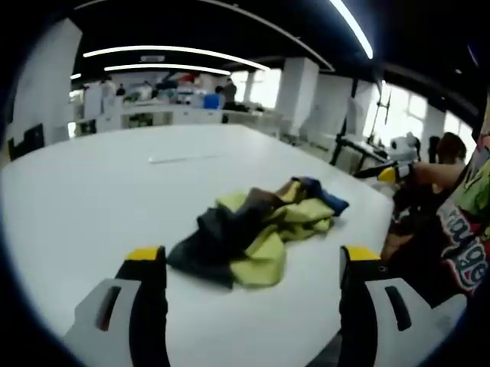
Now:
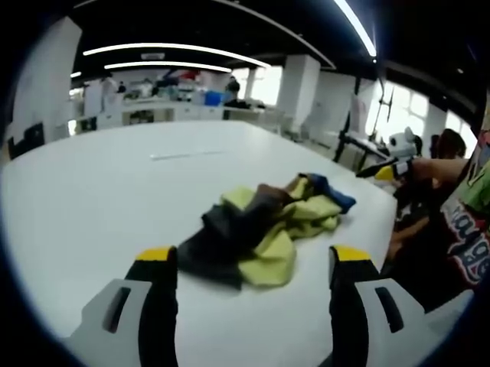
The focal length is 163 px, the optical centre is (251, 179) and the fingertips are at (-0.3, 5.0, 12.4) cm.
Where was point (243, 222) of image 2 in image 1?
[234, 225]
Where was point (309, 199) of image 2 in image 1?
[301, 202]
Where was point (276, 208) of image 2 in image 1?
[267, 211]
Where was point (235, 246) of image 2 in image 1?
[227, 247]
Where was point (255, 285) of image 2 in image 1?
[245, 285]
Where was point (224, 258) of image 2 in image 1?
[217, 258]
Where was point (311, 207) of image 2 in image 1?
[302, 210]
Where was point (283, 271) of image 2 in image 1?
[273, 271]
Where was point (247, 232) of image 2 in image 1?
[239, 234]
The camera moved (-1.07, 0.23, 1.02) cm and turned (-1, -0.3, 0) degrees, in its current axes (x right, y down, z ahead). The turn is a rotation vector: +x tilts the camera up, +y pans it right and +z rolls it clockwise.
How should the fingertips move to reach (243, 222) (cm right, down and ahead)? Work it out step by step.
Match in image 1: (234, 225)
Lens distortion: small
With the camera's turn undone = (234, 225) rotated by (1, 0.3, 0) degrees = (235, 222)
Shift in x = 235 − 243 = -8 px, too small to triangulate
Depth by eye ≈ 19.3 cm
Right of the camera ≈ -1.1 cm
Down from the camera ≈ 5.3 cm
Offset = (right, down, depth) − fingertips = (-1.1, 5.3, 19.3) − (-0.3, 5.0, 12.4) = (-0.8, 0.3, 6.9) cm
Between the fingers? no
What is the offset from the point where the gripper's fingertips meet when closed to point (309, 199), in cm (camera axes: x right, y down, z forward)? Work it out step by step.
Match in image 1: (301, 202)
Lens distortion: small
With the camera's turn undone = (301, 202) rotated by (1, 0.3, 0) degrees = (302, 199)
Shift in x = 302 − 309 = -7 px, too small to triangulate
Depth by eye ≈ 30.2 cm
Right of the camera ≈ 11.3 cm
Down from the camera ≈ 3.9 cm
Offset = (right, down, depth) − fingertips = (11.3, 3.9, 30.2) − (-0.3, 5.0, 12.4) = (11.6, -1.1, 17.8) cm
Between the fingers? no
